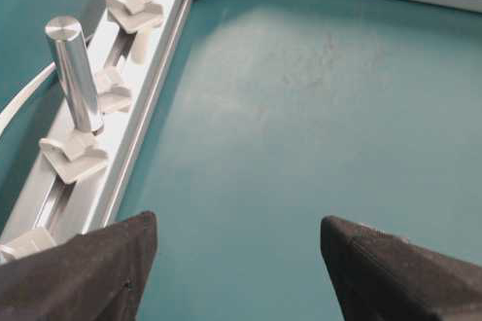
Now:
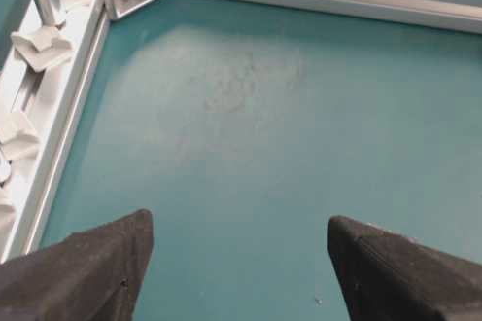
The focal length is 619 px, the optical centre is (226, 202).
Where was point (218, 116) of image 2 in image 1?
[296, 90]
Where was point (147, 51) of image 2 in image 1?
[227, 27]
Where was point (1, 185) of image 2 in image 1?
[94, 134]
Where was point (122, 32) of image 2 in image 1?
[204, 8]
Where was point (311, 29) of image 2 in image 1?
[388, 14]
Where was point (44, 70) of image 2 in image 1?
[135, 32]
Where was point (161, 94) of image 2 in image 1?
[241, 67]
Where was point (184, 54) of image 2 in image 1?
[263, 32]
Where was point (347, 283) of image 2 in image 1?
on the gripper
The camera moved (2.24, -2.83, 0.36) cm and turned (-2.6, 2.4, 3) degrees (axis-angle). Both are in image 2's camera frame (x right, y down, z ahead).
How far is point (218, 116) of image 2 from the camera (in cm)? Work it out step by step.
Match in image 1: (296, 90)
Lens distortion: small
With the camera's turn undone = (296, 90) rotated by (2.6, -2.4, -3) degrees = (264, 58)
Shift in y = 58 - 116 = -58 px
Pixels from centre = 58 - 202 = -144 px
Depth = (focal length * move down - pixels from centre * move ahead) / shift = (619 * (-2.83) - (-144) * 0.36) / (-58) = (-1751.77 - (-51.84)) / (-58) = -1699.93 / (-58) = 29.3 cm
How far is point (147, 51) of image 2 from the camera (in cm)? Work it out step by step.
Match in image 1: (227, 27)
Lens distortion: small
With the camera's turn undone = (227, 27) rotated by (2.6, -2.4, -3) degrees = (191, -3)
Shift in y = -3 - 51 = -54 px
Pixels from centre = -3 - 202 = -205 px
Depth = (focal length * move down - pixels from centre * move ahead) / shift = (619 * (-2.83) - (-205) * 0.36) / (-54) = (-1751.77 - (-73.8)) / (-54) = -1677.97 / (-54) = 31.1 cm
